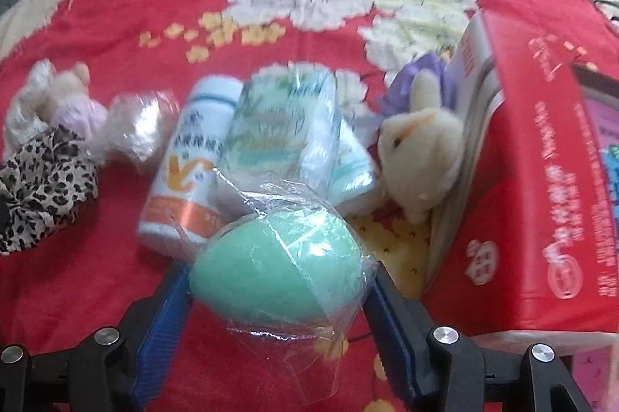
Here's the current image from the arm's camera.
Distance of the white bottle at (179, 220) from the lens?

roughly 167 millimetres

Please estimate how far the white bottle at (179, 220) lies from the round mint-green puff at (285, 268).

roughly 86 millimetres

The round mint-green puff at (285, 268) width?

roughly 35 millimetres

